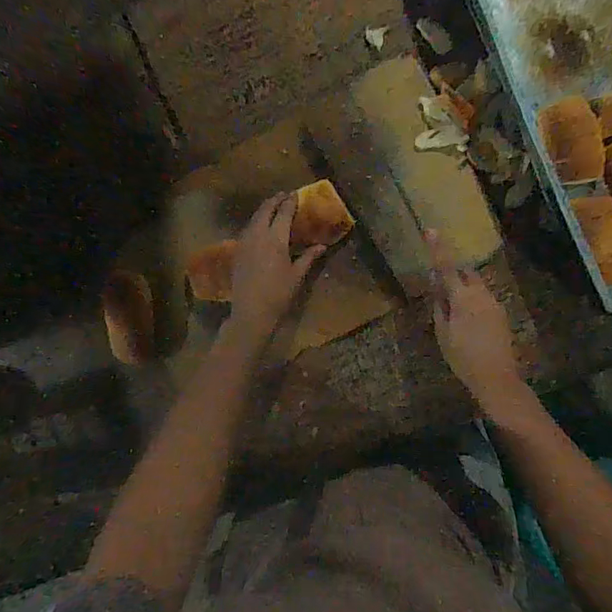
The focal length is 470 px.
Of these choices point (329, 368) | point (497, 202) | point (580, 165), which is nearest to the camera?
point (580, 165)

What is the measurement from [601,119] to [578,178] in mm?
76

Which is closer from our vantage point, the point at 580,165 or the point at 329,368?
the point at 580,165

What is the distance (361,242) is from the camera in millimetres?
583

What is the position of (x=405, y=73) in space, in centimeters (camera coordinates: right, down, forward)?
(12.0, -28.0, 55.4)

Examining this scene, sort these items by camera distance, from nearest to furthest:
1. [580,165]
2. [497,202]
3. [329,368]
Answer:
[580,165]
[497,202]
[329,368]

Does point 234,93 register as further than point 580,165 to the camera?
Yes

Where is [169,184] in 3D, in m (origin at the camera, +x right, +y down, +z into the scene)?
(-0.172, -0.153, 0.587)

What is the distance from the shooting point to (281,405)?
2.001 feet

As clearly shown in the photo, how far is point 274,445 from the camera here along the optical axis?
606 mm

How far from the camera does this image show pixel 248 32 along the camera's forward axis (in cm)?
57.1

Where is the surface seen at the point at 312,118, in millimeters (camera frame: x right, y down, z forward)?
(9, -234, 578)

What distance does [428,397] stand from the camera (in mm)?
573

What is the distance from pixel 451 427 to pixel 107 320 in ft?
1.46

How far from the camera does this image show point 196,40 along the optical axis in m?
0.57

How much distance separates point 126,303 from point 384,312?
0.33 m

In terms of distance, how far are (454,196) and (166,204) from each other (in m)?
0.36

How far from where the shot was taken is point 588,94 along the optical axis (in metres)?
0.52

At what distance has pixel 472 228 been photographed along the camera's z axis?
22.18 inches

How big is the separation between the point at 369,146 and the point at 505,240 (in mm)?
201

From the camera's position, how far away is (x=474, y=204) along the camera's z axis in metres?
0.56

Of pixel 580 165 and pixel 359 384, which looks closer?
pixel 580 165

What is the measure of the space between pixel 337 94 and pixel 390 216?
16.6 cm
